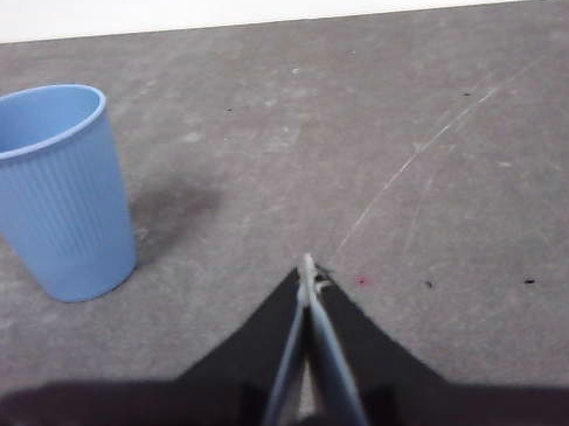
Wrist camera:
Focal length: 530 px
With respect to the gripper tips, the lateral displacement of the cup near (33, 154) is 13 centimeters left.
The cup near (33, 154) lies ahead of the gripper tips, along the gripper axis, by 12 centimeters.
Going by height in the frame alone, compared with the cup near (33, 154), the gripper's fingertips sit lower.
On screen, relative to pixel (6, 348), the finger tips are higher.
